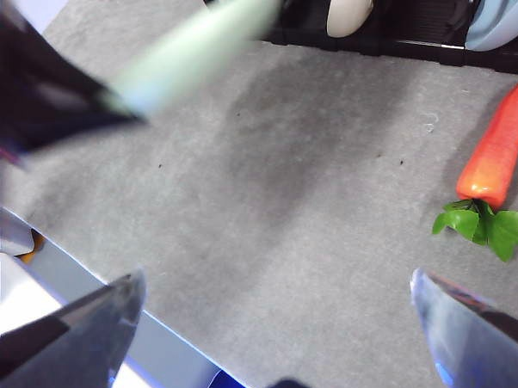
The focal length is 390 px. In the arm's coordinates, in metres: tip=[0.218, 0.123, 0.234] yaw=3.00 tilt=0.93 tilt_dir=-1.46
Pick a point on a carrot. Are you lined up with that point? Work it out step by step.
Carrot: at (496, 163)
Going straight down, the gripper lands at: (363, 367)
Offset right in the picture ≈ 0.129 m
Offset up in the picture ≈ 0.150 m
Picture right, in the arm's axes = (cos(yaw), sin(yaw)) = (cos(3.00), sin(3.00)) = (-0.990, 0.141)
Picture up, in the arm's axes = (-sin(yaw), cos(yaw)) = (-0.141, -0.990)
Move = offset right × picture right + offset up × picture up = 0.129 × (-0.990, 0.141) + 0.150 × (-0.141, -0.990) = (-0.149, -0.130) m
Target = tip + move = (0.218, 0.123) + (-0.149, -0.130) = (0.069, -0.007) m
Length of the move = √((-0.149)² + (-0.130)²) = 0.198 m
Lined up (within 0.02 m)? 0.198 ≥ 0.02, so no
